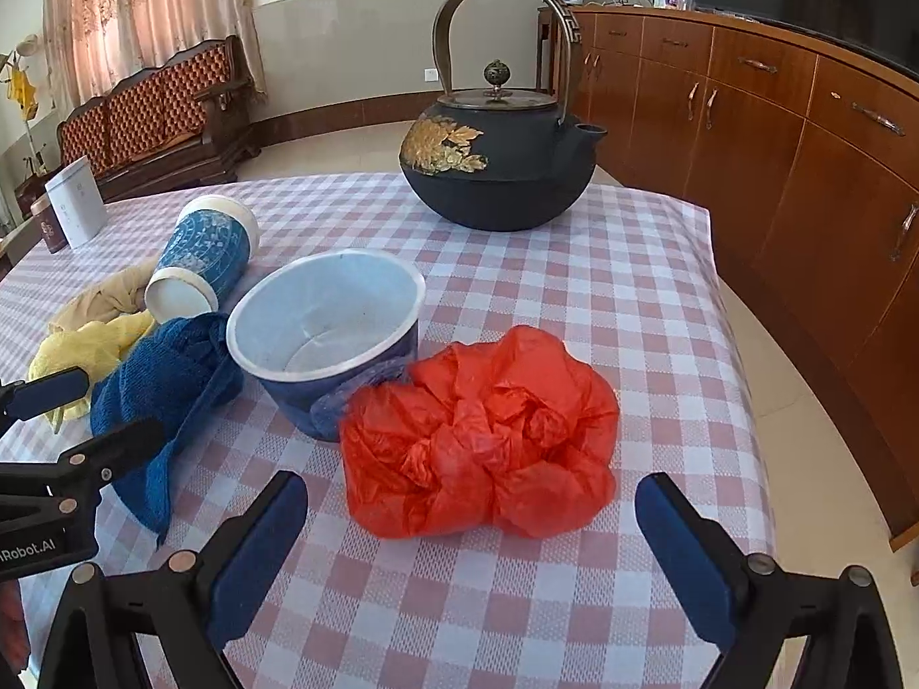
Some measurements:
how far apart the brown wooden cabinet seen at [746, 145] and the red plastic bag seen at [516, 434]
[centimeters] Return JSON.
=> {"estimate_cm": 112.2}
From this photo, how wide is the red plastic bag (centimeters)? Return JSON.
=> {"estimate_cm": 6.0}
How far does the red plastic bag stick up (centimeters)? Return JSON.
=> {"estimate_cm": 5.3}
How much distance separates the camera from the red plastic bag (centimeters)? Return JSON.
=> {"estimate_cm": 11.6}
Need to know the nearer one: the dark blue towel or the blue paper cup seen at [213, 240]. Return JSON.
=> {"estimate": "dark blue towel"}
